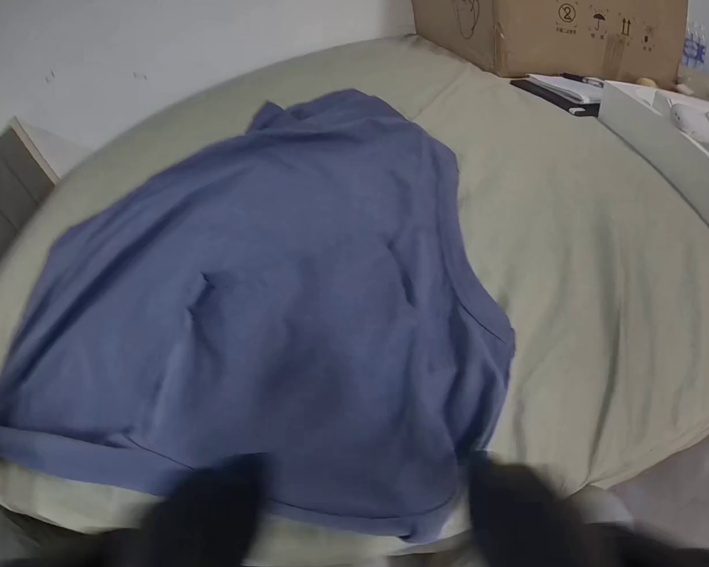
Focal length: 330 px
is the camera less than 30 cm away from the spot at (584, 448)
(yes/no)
yes

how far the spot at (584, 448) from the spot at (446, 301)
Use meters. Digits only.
0.128

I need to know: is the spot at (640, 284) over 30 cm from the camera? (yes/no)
no

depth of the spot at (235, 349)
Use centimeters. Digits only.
21.2

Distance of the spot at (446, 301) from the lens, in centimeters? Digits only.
21.2

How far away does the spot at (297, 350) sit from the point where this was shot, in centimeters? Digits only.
20.4

